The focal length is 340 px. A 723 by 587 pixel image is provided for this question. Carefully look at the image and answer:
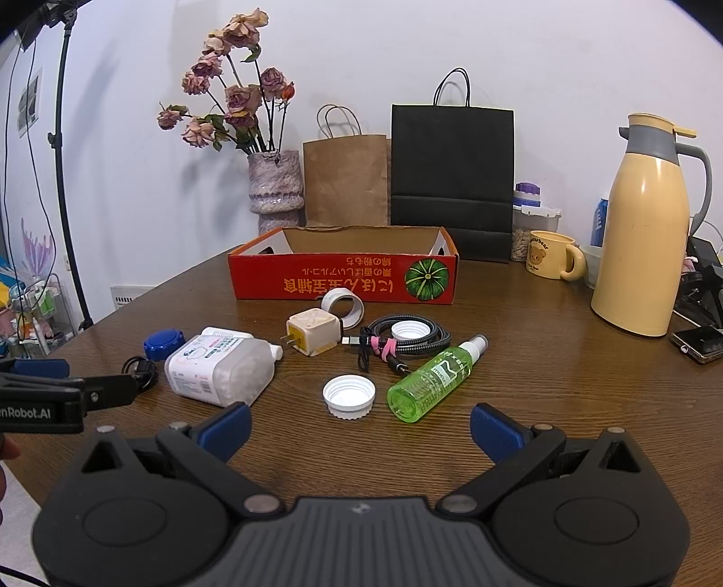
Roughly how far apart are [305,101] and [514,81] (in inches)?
19.70

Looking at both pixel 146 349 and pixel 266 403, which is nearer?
pixel 266 403

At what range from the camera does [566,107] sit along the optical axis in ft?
1.930

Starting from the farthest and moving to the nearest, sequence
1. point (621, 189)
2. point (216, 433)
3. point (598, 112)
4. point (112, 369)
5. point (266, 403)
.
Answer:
point (598, 112), point (621, 189), point (112, 369), point (266, 403), point (216, 433)

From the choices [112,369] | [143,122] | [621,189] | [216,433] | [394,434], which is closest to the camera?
[216,433]

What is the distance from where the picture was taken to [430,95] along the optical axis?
2.180 feet

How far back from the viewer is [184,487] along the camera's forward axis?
0.168 feet

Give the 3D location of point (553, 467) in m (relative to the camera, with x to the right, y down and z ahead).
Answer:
(0.052, 0.045, 0.070)

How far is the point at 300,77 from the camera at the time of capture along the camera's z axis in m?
0.709

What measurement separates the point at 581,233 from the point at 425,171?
41.9 cm

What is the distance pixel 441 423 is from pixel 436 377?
0.117ft

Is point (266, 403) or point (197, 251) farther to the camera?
point (197, 251)

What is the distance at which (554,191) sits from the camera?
0.673m

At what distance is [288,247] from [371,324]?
1.182 ft

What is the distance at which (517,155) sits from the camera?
2.194ft

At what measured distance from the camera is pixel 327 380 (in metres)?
0.292

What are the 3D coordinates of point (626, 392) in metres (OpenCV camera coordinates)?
(0.260, 0.089, 0.242)

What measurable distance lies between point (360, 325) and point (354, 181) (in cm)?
43.0

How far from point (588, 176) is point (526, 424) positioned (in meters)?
0.696

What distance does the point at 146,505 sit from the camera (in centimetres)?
4.3

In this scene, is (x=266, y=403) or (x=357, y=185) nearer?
(x=266, y=403)

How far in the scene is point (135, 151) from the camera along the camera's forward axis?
887 mm

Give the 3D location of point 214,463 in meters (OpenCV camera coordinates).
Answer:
(-0.034, 0.038, 0.064)
